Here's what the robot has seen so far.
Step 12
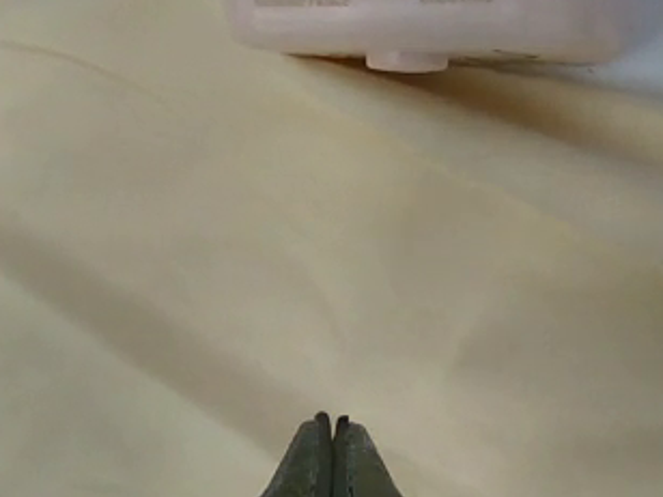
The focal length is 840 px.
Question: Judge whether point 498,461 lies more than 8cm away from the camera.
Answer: yes

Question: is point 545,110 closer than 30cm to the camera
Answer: yes

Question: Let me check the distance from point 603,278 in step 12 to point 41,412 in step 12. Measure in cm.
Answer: 15.6

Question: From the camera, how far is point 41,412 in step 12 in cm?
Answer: 23.4

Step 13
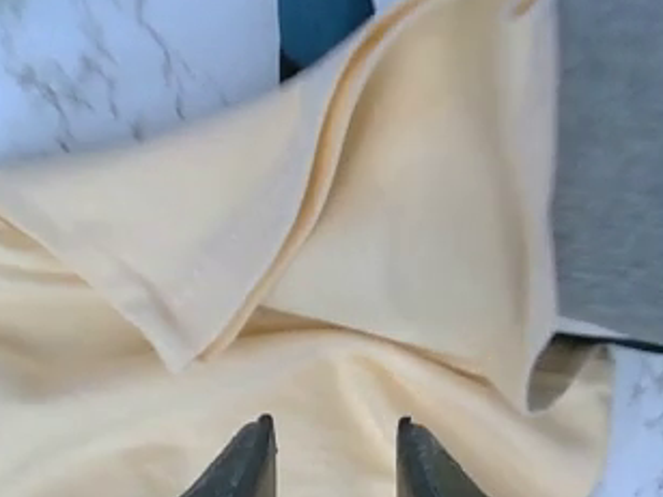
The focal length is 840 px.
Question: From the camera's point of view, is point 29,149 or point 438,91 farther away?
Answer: point 29,149

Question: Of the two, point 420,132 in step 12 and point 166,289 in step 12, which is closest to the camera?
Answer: point 420,132 in step 12

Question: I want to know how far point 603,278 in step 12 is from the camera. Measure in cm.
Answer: 16.7

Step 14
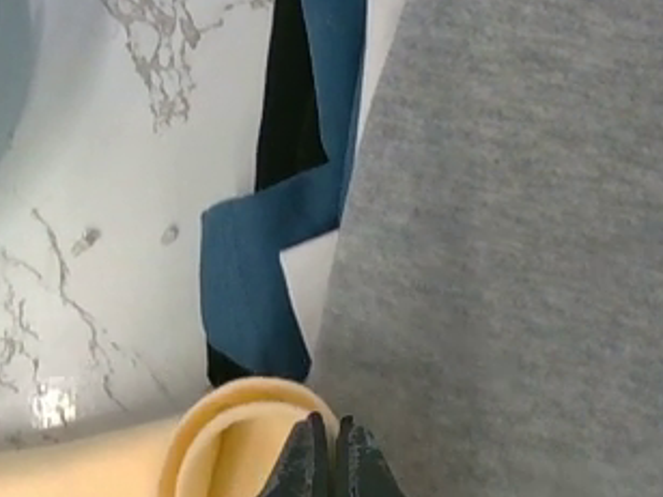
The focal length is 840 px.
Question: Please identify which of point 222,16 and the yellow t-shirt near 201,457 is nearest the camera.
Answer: yellow t-shirt near 201,457

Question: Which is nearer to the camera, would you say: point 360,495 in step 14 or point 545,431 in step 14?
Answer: point 360,495 in step 14

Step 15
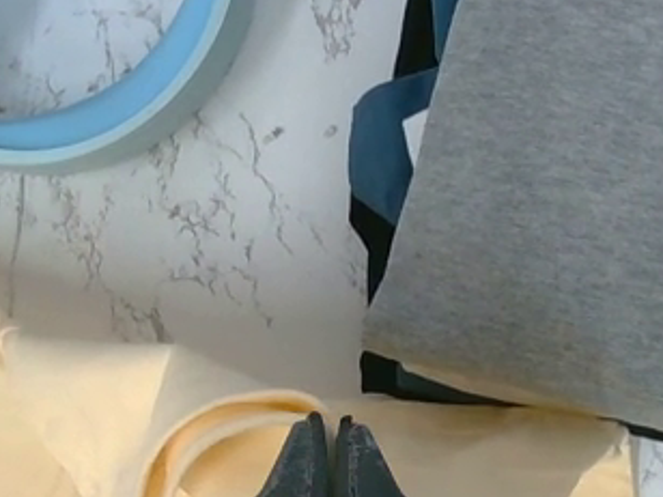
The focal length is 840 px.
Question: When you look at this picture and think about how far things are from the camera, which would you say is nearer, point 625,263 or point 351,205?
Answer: point 625,263

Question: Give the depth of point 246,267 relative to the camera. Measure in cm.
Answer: 38.4

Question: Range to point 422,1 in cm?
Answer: 37.5

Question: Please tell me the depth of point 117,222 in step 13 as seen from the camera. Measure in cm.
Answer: 26.7

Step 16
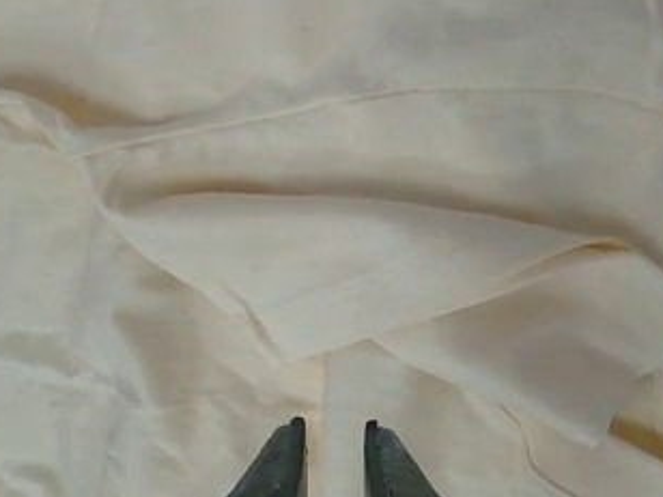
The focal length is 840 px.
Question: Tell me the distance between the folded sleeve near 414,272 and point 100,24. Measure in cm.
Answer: 13.9

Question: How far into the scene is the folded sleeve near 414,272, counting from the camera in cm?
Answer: 26.6

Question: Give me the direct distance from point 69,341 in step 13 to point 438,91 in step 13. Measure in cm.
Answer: 15.7

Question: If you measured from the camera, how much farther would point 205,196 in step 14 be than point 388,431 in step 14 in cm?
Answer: 8.8

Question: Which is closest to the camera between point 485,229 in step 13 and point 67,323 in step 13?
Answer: point 485,229 in step 13

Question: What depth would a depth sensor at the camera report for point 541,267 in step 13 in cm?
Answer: 20.5

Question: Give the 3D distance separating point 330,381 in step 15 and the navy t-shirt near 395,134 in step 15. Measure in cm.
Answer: 11.0

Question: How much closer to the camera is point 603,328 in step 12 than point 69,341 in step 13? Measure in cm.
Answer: 12.0

